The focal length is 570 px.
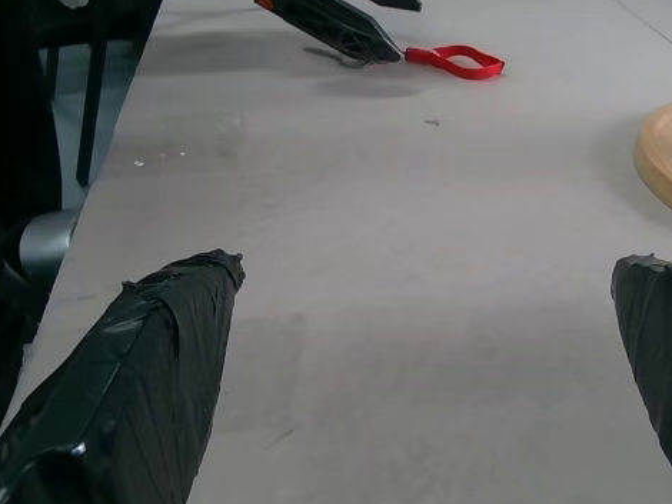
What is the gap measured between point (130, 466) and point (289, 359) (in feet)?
0.453

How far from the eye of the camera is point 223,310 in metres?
0.097

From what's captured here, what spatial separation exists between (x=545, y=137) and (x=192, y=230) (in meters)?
0.194

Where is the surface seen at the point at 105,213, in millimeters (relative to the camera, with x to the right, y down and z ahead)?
(-106, -18, 263)

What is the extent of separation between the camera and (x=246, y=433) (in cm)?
18.1

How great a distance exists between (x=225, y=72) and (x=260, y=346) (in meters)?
0.218

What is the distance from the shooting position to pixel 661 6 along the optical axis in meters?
0.449

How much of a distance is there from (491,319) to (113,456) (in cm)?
17.2

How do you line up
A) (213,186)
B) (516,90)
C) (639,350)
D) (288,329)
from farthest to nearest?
1. (516,90)
2. (213,186)
3. (288,329)
4. (639,350)

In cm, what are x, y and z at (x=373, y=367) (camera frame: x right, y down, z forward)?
(1.3, 4.0, 19.7)

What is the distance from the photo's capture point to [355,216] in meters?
0.256

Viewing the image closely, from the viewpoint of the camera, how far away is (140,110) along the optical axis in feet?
1.075

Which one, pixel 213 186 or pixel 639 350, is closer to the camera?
pixel 639 350

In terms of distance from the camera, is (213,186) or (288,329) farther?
(213,186)

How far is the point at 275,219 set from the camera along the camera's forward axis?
257mm

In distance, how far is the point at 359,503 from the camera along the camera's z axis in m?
0.164

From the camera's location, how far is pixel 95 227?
257mm

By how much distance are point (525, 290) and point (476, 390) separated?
53 mm

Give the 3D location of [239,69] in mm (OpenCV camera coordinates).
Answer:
(-62, -118, 361)

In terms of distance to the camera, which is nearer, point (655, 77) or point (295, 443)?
point (295, 443)

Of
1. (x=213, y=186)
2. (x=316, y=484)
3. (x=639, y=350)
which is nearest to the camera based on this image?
(x=639, y=350)

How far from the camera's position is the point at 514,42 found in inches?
15.40

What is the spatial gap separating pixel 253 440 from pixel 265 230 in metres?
0.099
